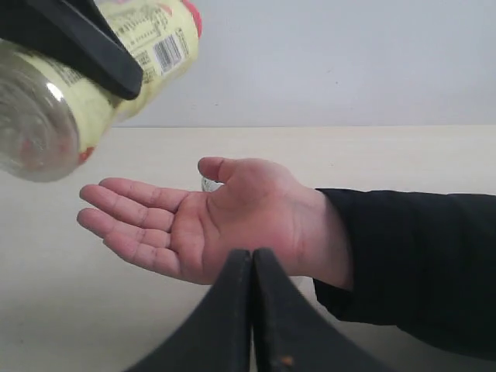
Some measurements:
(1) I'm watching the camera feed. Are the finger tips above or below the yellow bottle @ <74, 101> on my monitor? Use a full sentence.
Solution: The finger tips appear below the yellow bottle @ <74, 101> in the picture.
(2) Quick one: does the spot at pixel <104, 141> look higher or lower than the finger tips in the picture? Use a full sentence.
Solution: In the picture, the spot at pixel <104, 141> appears higher than the finger tips.
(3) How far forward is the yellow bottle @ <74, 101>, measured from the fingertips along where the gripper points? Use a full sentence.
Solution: The forward offset of the yellow bottle @ <74, 101> from the gripper's fingertips along the approach axis is 1.4 inches.
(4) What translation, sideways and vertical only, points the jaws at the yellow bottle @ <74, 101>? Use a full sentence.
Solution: To face the yellow bottle @ <74, 101> head-on, the hand should translate 2.5 inches left and 1.9 inches up.
